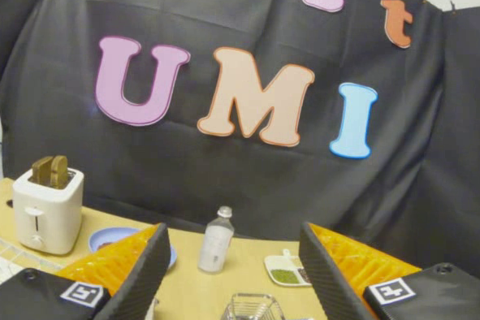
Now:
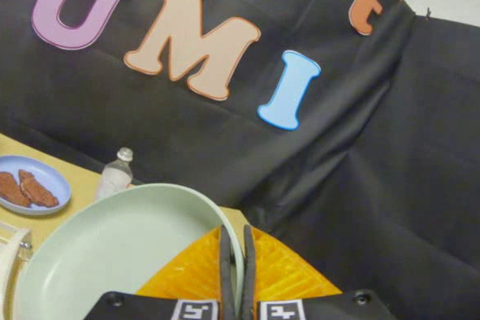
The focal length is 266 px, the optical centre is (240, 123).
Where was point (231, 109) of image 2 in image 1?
[305, 151]
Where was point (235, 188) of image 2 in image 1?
[324, 222]
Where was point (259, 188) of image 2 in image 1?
[346, 217]
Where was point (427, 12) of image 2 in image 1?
[451, 5]
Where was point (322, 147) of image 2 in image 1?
[397, 165]
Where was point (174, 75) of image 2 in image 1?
[246, 132]
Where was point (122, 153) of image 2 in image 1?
[222, 211]
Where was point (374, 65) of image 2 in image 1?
[423, 73]
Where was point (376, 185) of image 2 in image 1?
[457, 189]
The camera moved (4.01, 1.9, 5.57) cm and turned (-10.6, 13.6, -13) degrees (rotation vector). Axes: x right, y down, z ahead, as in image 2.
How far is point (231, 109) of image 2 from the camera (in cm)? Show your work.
Same point in image 1: (305, 151)
Lens distortion: small
Corrected for the turn = (305, 151) rotated by (10.6, -13.6, 13) degrees = (239, 108)
Parallax in x = 239 − 231 = 8 px, too small to triangulate
Depth ≈ 91.5 cm
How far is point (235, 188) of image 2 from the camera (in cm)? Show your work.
Same point in image 1: (324, 222)
Lens distortion: too large to triangulate
Depth ≈ 93.8 cm
